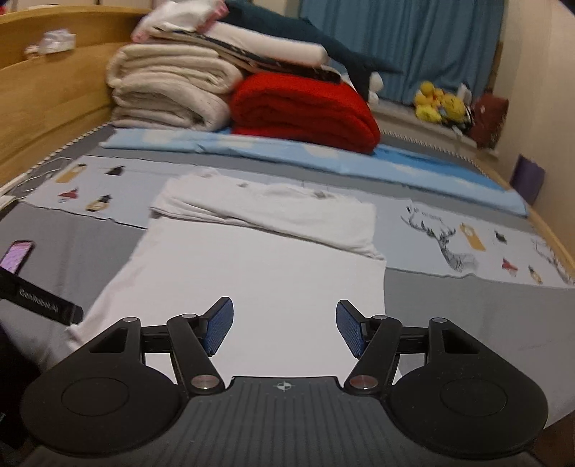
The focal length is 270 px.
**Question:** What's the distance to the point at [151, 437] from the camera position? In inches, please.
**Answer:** 1.4 inches

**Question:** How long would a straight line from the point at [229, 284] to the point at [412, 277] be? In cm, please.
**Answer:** 34.9 centimeters

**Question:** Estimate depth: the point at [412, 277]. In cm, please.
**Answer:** 48.9 centimeters

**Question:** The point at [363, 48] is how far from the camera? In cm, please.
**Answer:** 160.0 centimeters

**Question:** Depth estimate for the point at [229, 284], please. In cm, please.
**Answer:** 40.7 centimeters

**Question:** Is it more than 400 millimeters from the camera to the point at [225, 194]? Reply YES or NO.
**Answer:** YES

